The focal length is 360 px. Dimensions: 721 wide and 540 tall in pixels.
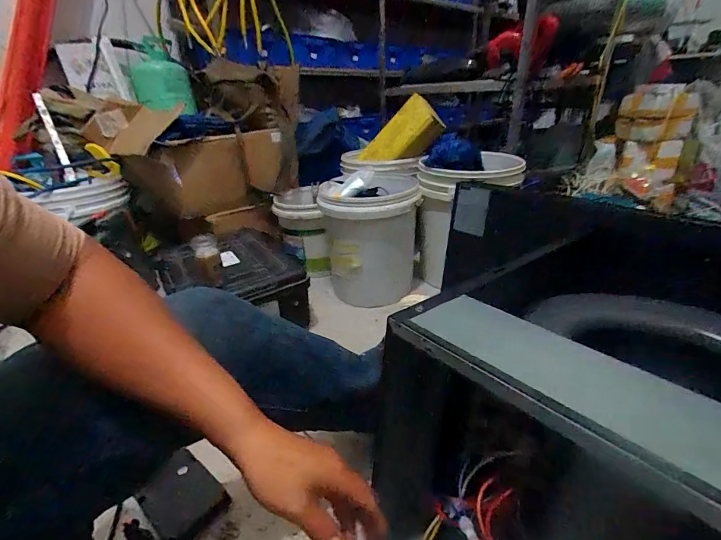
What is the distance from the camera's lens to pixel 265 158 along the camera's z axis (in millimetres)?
1212

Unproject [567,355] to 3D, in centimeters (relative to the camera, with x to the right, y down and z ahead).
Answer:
(15.2, 6.3, 26.5)

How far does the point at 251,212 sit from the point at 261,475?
3.461 feet

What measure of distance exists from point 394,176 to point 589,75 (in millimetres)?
755

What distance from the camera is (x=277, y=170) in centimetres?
122.1

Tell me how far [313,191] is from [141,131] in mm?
678

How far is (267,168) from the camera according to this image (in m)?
1.216

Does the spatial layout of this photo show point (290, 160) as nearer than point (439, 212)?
No

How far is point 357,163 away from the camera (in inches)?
47.05

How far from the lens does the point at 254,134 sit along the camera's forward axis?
1.174 meters

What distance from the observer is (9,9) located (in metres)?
1.492

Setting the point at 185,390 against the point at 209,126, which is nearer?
the point at 185,390

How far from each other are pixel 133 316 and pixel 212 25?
1.637 meters

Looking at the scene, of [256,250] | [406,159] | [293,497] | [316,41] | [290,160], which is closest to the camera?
[293,497]

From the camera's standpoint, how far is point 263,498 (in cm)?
27.1

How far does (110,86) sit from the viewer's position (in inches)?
58.80

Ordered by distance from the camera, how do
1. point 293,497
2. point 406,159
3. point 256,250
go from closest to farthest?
point 293,497, point 256,250, point 406,159

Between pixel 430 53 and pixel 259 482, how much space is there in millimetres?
1241

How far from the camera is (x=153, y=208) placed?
3.994 ft

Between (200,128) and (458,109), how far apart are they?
995 mm

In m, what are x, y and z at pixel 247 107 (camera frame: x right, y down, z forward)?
(-0.394, -0.563, 1.255)

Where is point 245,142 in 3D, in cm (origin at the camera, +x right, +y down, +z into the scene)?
(-37.5, -41.6, 117.8)

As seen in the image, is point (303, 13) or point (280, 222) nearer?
point (280, 222)
